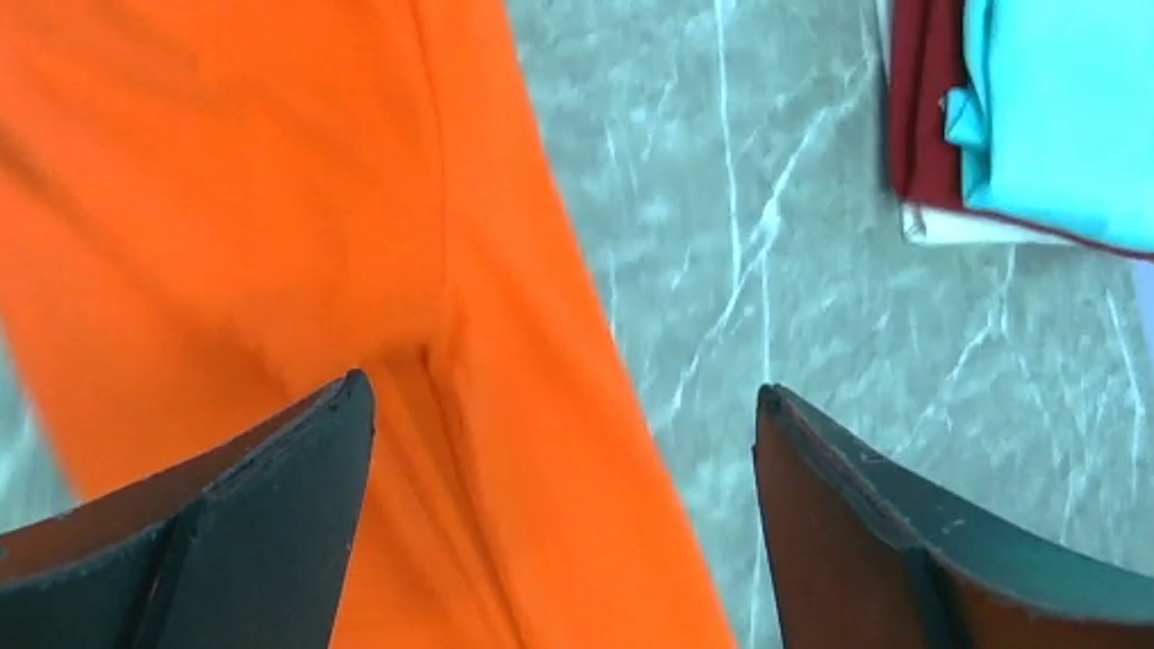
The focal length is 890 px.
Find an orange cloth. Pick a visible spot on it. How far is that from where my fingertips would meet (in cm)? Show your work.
Where the fingertips would meet: at (559, 401), depth ≈ 14.9 cm
Orange cloth: at (215, 153), depth ≈ 32.2 cm
Ahead = object depth - fingertip depth = 32.2 - 14.9 = 17.3 cm
Right of the fingertips ≈ -13.2 cm
Down from the fingertips ≈ -6.9 cm
Total distance = √(ahead² + right² + down²) = √(17.3² + (-13.2)² + (-6.9)²) = 22.8 cm
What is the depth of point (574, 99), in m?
0.421
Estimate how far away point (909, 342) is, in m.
0.537
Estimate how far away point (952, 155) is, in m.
0.499
